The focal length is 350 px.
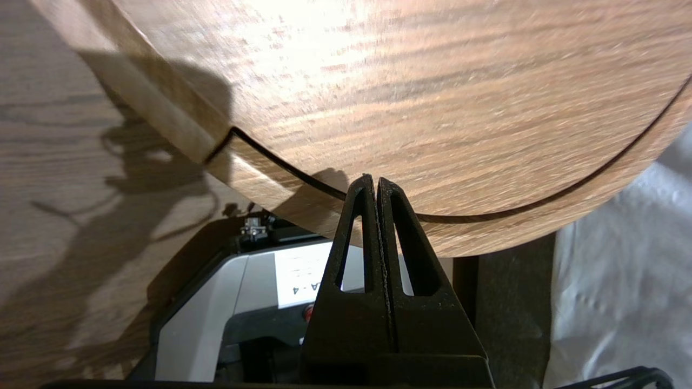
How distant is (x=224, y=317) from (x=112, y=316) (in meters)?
0.33

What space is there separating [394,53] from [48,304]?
0.79m

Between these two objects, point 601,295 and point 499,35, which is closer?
point 499,35

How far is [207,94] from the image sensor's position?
0.12 metres

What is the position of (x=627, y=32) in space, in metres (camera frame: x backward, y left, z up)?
(-0.178, -0.143, 0.085)

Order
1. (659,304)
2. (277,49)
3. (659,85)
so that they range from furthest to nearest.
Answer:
1. (659,304)
2. (659,85)
3. (277,49)

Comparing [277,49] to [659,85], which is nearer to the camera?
[277,49]

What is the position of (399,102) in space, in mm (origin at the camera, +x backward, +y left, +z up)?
(-144, -21, 40)

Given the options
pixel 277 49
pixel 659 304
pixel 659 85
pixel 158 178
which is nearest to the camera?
pixel 277 49

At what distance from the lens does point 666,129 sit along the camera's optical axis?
0.650 feet

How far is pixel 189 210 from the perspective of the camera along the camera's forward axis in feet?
2.25

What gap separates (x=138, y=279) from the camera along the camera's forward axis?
0.68 metres

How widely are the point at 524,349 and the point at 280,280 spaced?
435 millimetres

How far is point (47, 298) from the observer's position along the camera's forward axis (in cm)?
62.9

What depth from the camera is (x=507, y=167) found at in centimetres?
17.0

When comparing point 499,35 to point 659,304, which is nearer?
point 499,35

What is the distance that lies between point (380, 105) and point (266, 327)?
19.18 inches

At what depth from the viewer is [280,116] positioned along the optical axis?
0.13 m

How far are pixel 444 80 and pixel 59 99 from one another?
2.195 feet

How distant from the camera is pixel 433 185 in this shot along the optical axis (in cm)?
15.7

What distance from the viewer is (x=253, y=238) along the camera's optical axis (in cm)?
54.0

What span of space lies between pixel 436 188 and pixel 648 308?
464 mm

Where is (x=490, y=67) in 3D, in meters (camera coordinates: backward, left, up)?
(-0.157, -0.064, 0.059)
